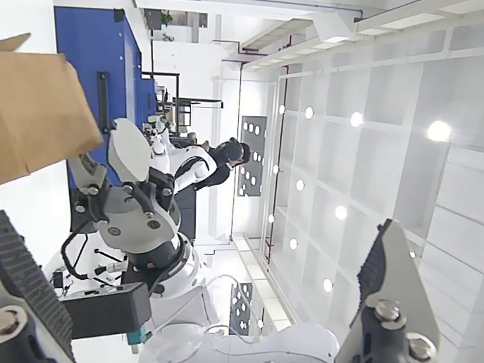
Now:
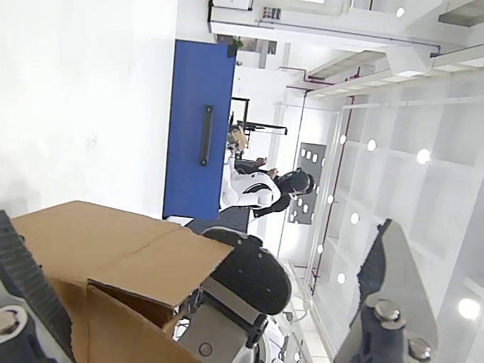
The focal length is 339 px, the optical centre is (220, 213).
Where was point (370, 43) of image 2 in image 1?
[297, 11]
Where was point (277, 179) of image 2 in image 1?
[212, 151]
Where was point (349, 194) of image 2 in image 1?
[292, 163]
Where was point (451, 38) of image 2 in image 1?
[371, 2]
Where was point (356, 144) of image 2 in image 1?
[295, 112]
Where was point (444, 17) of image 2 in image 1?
out of view
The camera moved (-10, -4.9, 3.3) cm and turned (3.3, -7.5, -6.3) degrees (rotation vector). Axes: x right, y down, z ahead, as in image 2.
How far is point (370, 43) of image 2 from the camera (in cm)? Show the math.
Same point in image 1: (297, 11)
Lens distortion: too large to triangulate
Depth ≈ 492.1 cm
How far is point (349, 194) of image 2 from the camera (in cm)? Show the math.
Same point in image 1: (292, 163)
Lens distortion: small
With the camera's turn undone = (292, 163) rotated by (-3.3, 7.5, 6.3) degrees = (344, 192)
Parallax in x = 344 - 349 = -5 px, too small to triangulate
Depth ≈ 702.1 cm
